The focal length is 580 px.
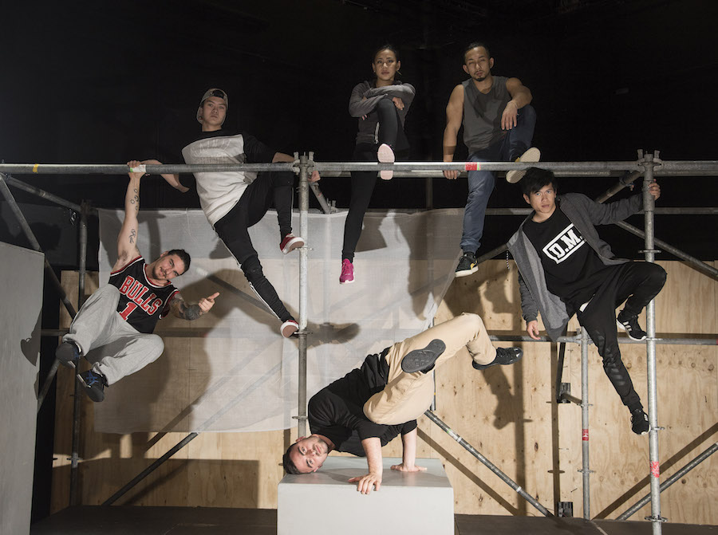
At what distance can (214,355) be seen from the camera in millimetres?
3932

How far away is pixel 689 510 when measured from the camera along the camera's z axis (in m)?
4.25

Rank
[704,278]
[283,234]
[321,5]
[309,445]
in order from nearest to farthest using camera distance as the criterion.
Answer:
[309,445] < [283,234] < [704,278] < [321,5]

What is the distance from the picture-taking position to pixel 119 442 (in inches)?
177

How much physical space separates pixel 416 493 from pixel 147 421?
209 centimetres

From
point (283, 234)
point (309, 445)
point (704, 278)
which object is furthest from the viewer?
point (704, 278)

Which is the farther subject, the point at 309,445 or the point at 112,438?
the point at 112,438

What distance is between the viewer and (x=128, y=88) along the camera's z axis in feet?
15.7

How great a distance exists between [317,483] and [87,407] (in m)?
2.50

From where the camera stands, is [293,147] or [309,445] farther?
[293,147]

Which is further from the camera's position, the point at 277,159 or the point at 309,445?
the point at 277,159

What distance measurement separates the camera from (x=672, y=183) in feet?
15.4

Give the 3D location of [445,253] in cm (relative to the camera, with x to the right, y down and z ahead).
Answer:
(57, -9, 381)

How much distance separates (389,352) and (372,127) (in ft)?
4.79

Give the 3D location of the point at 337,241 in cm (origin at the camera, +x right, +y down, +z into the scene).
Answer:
(-14, -18, 390)

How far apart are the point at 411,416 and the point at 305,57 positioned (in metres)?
3.43

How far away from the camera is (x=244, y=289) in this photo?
3.97 m

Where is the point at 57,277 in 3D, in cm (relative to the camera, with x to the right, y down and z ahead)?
(-234, 7, 449)

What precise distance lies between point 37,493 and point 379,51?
4036 mm

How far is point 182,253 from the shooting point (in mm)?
3793

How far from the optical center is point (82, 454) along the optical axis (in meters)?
4.50

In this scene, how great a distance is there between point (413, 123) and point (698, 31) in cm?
241

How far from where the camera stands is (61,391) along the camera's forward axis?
4496mm
